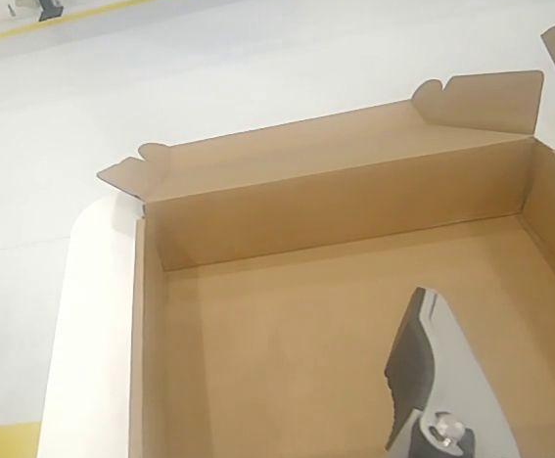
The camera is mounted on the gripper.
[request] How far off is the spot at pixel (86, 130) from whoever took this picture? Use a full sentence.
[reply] Along the camera's viewing axis, the spot at pixel (86, 130) is 1.87m out.
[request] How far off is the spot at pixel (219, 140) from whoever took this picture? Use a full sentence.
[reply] Along the camera's viewing axis, the spot at pixel (219, 140) is 0.62m out.
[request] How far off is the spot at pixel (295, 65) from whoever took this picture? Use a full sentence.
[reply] Along the camera's viewing axis, the spot at pixel (295, 65) is 2.06m out.
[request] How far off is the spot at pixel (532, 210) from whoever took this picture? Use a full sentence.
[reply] Along the camera's viewing axis, the spot at pixel (532, 210) is 0.41m out.
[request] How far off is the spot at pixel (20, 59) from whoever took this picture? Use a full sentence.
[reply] Along the camera's viewing axis, the spot at pixel (20, 59) is 2.42m out.
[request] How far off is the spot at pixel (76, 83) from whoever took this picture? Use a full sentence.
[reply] Along the camera's viewing axis, the spot at pixel (76, 83) is 2.16m out.
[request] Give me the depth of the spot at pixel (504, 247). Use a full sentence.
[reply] The depth of the spot at pixel (504, 247) is 0.41m.
